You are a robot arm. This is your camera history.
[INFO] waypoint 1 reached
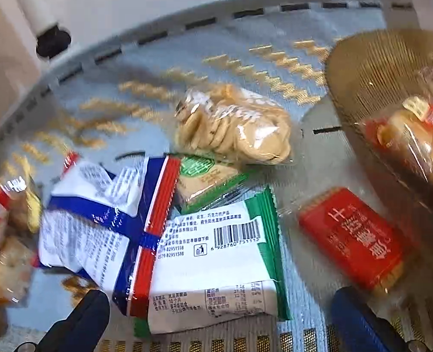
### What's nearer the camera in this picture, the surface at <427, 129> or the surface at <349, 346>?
surface at <349, 346>

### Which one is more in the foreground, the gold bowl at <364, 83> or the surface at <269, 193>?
surface at <269, 193>

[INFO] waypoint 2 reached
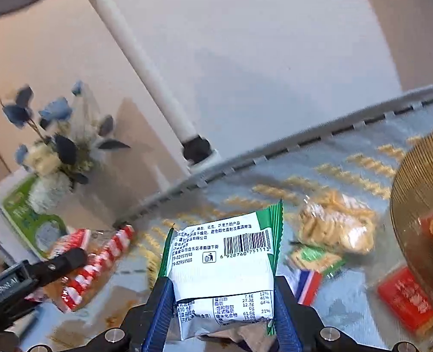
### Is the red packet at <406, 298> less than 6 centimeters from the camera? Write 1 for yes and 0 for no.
0

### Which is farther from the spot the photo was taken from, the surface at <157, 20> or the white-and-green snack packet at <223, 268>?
surface at <157, 20>

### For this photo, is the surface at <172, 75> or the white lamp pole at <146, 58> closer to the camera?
white lamp pole at <146, 58>

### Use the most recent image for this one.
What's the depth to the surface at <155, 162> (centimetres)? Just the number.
46.0

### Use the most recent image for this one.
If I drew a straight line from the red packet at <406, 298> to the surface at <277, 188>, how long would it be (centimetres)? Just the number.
19.5

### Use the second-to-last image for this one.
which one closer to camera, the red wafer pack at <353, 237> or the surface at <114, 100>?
red wafer pack at <353, 237>

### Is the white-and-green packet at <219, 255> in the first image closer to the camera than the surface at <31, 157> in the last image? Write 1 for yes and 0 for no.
1

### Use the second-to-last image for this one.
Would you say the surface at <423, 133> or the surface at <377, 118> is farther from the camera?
surface at <377, 118>

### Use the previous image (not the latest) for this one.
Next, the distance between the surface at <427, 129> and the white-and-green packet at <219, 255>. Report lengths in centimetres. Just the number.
12.5

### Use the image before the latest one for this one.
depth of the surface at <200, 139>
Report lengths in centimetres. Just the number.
16.5

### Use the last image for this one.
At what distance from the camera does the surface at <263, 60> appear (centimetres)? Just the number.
32.0

